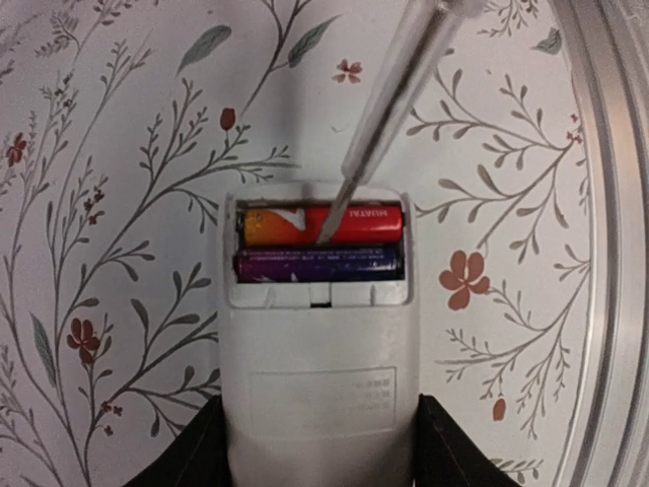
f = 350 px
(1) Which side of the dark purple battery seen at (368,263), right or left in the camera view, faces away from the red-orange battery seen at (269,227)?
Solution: right
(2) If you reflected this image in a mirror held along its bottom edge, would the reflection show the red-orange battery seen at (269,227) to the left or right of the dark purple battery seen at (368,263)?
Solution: left
